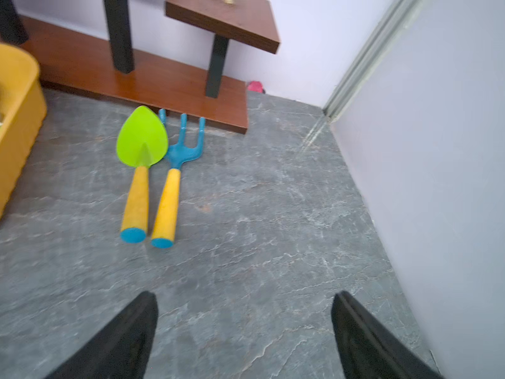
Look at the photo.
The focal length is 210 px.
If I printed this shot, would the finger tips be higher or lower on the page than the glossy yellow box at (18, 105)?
lower

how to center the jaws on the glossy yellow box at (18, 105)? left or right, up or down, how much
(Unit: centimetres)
22.4 centimeters left, 6.0 centimeters up

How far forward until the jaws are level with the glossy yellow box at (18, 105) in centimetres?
15.8 centimeters

